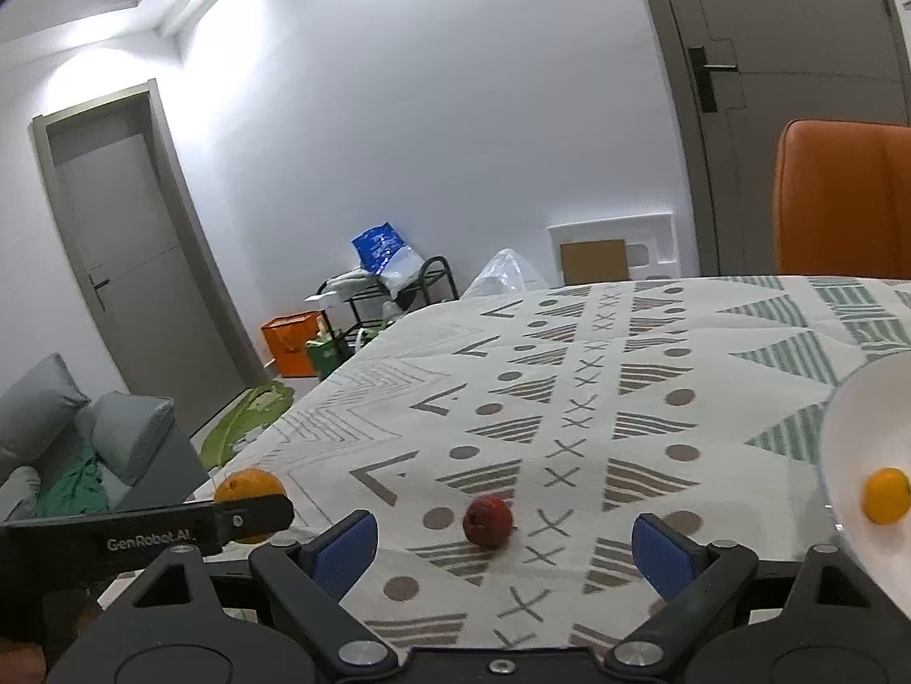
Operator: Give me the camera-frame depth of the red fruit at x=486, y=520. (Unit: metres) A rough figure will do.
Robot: It's about 0.22 metres away.
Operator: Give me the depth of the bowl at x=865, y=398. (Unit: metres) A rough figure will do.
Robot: It's about 0.18 metres away.
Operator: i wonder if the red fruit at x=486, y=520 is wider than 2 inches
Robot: No.
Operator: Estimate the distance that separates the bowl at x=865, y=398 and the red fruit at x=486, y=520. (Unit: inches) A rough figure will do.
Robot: Straight line: 8 inches.
